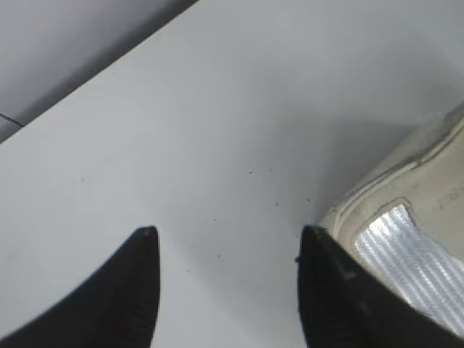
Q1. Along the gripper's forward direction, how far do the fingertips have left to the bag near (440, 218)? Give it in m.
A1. ~0.136 m.

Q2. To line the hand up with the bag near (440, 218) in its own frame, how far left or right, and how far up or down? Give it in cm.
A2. Right by 13.2 cm, down by 6.5 cm.

